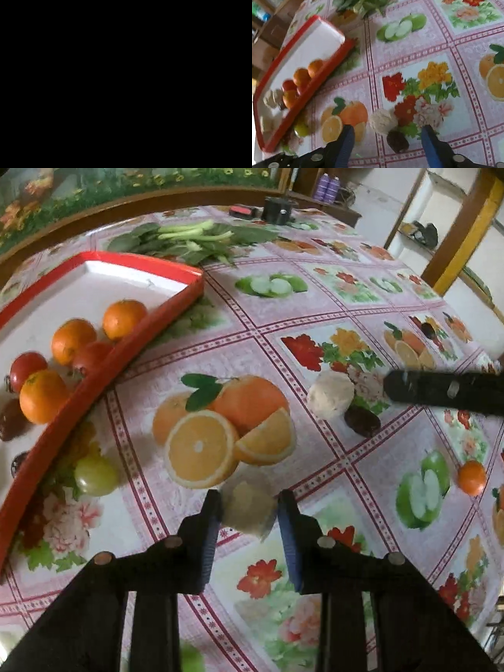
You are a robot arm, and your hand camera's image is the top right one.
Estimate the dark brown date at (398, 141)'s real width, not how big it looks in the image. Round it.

about 2 centimetres

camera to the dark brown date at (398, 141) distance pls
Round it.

about 16 centimetres

